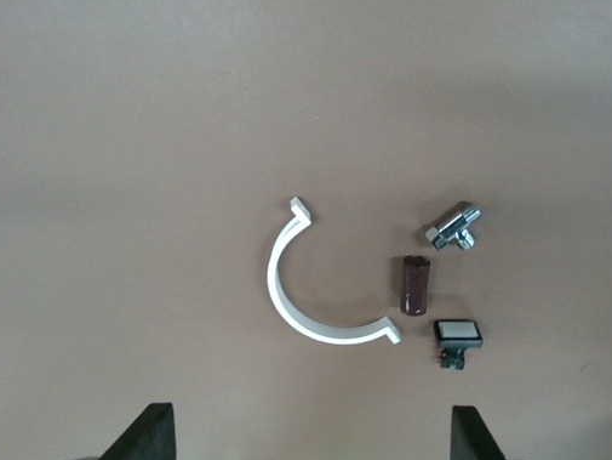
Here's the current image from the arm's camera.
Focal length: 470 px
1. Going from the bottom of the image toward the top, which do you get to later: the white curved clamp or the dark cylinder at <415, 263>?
the dark cylinder
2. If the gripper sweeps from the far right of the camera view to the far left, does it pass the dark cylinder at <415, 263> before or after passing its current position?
before
